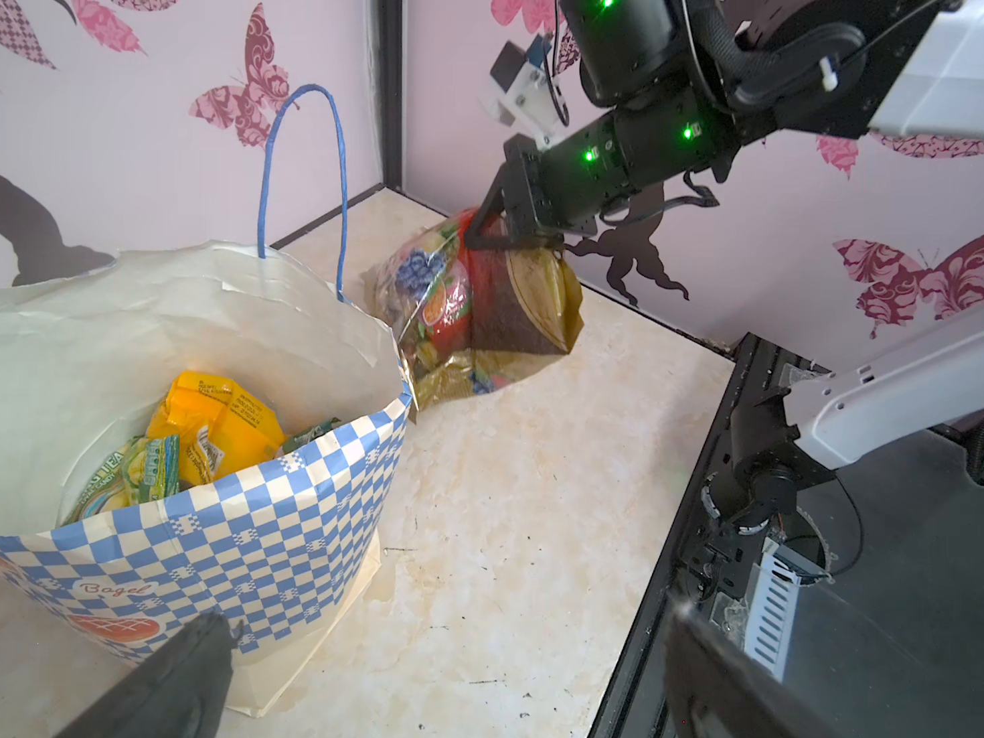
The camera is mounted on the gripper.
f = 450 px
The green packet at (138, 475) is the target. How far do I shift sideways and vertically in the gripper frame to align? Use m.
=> 0.274 to the left and 0.165 down
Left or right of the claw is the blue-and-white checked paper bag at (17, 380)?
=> left
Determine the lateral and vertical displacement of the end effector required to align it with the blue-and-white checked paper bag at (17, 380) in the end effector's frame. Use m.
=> 0.329 to the left and 0.067 down
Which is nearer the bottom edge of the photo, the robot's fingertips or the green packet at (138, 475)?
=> the robot's fingertips
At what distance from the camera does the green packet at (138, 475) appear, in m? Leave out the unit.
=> 0.407
